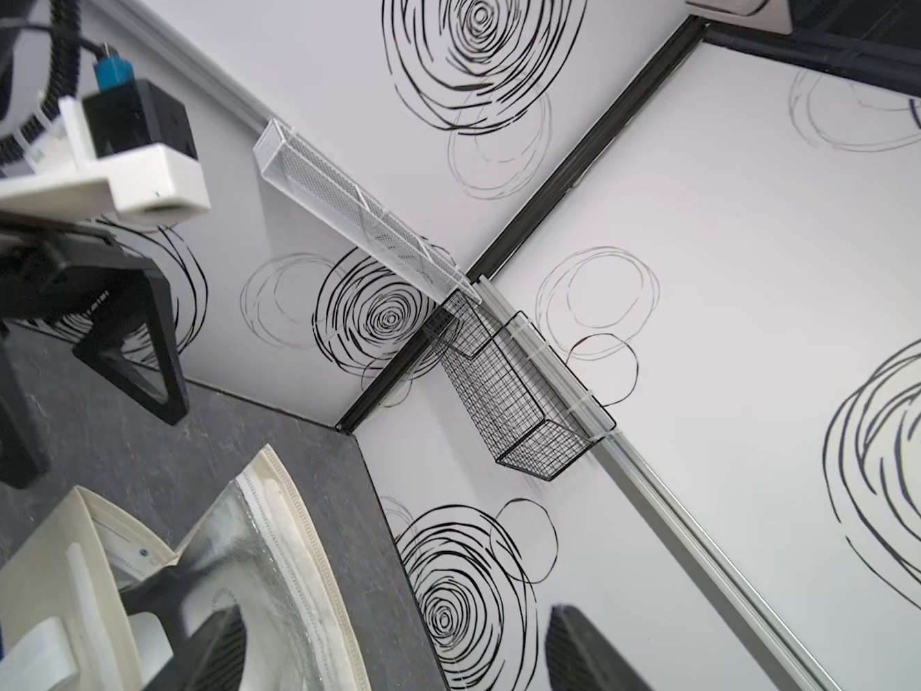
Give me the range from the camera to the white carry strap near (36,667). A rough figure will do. 20 cm
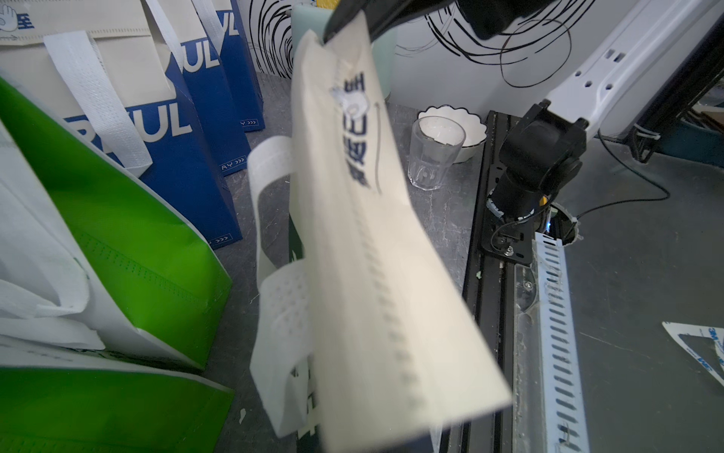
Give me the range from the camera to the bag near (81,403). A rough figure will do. 13 cm
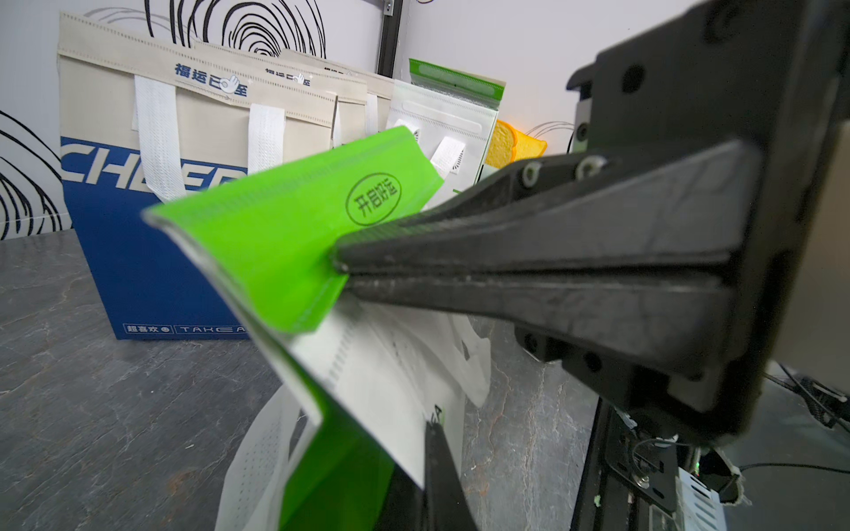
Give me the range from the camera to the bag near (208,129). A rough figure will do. 25 cm
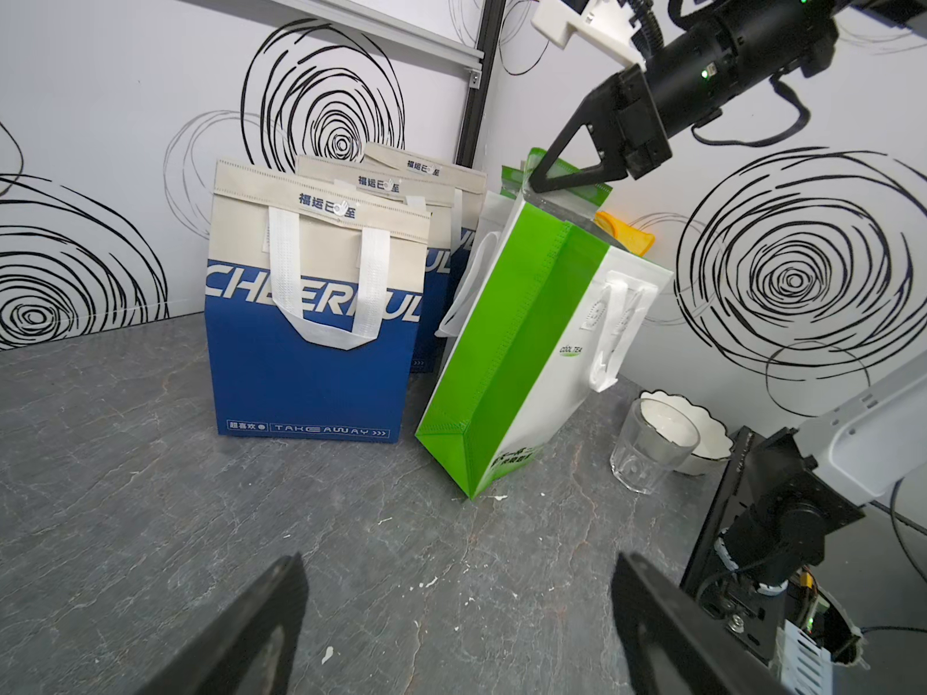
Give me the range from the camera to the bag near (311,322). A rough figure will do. 37 cm
